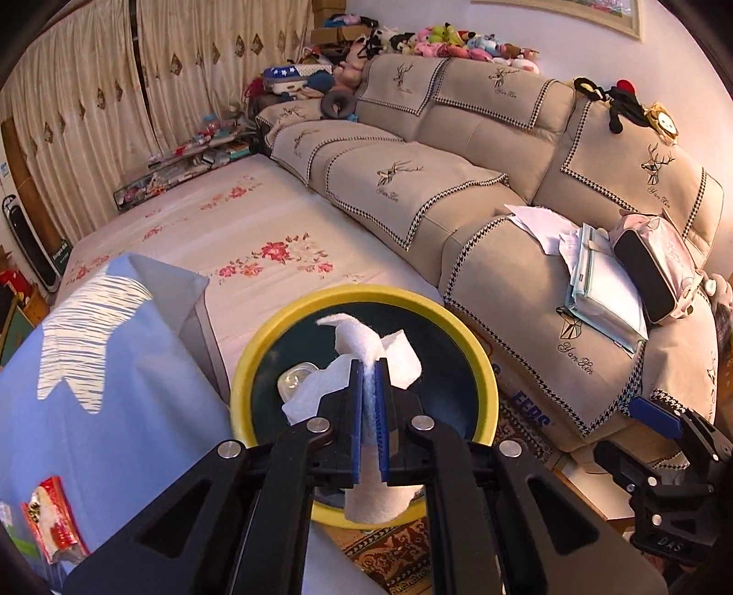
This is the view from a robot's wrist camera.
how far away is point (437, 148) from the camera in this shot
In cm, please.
124.6 centimeters
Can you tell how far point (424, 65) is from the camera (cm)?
115.9 centimeters
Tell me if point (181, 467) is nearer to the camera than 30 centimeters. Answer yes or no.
yes
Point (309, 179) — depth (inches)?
53.4 inches
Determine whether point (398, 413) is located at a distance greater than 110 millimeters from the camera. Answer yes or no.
no
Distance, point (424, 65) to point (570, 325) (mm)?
1542 millimeters
